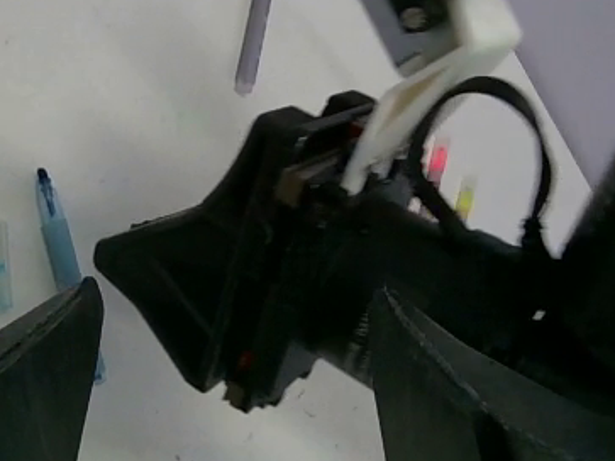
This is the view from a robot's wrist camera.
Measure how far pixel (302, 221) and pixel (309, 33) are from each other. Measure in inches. 12.6 in
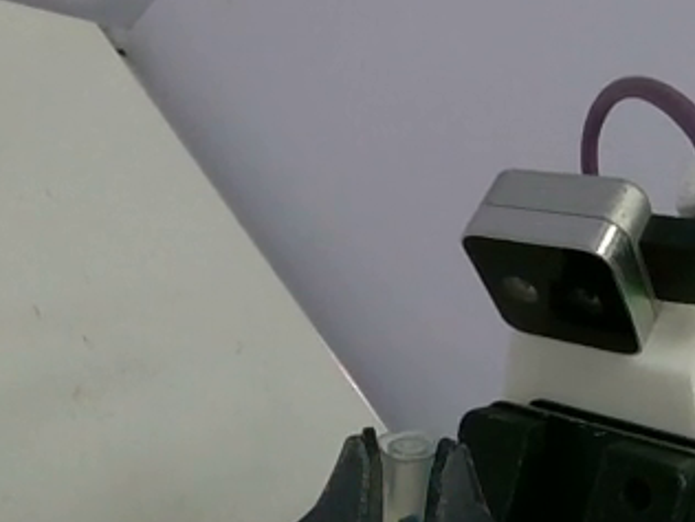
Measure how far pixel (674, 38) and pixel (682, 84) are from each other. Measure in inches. 1.5 in
